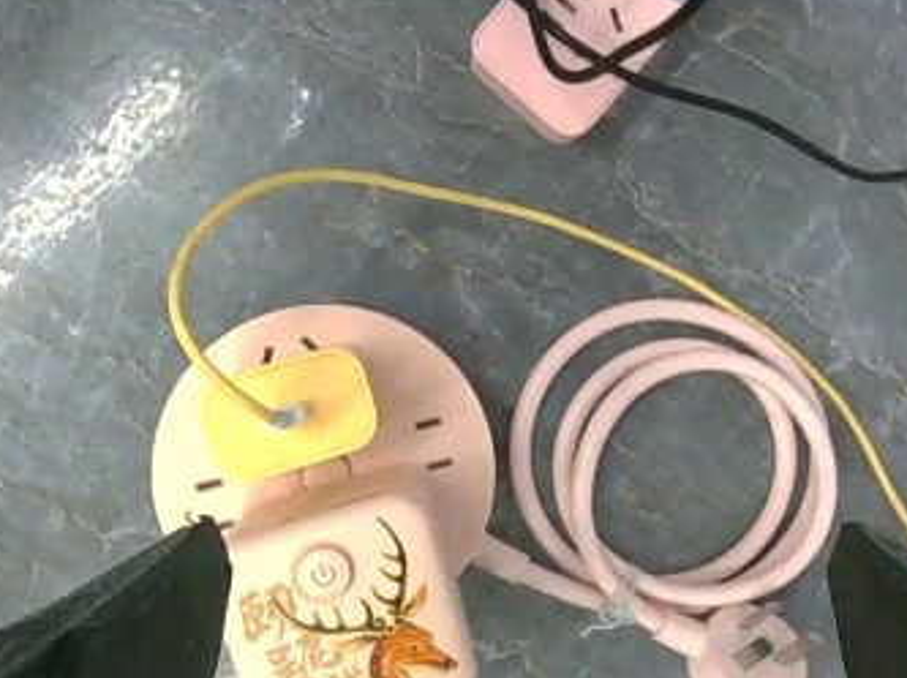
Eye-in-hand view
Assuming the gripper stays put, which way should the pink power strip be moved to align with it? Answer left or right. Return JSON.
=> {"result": "left"}
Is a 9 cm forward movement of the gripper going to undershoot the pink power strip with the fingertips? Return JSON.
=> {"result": true}
